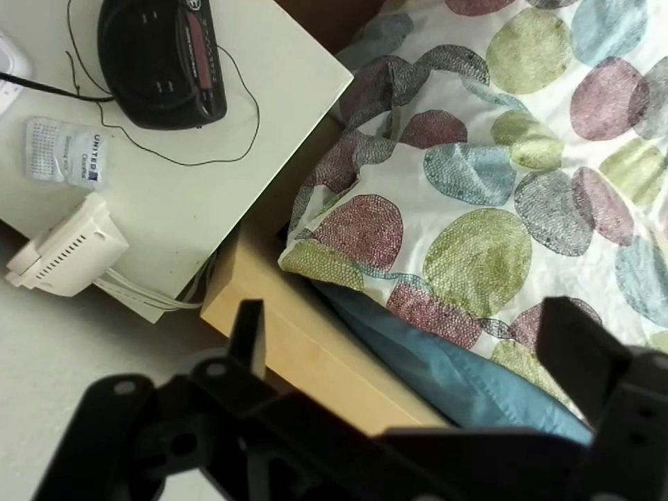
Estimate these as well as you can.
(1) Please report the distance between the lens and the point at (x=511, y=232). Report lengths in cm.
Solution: around 62.2cm
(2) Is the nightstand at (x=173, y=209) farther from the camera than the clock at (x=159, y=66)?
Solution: yes
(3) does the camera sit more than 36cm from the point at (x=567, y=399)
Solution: yes
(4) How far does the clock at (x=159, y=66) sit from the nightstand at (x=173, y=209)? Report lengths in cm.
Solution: around 14.8cm
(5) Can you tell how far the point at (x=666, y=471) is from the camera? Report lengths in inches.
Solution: around 3.1in
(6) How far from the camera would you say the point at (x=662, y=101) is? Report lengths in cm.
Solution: around 87.7cm
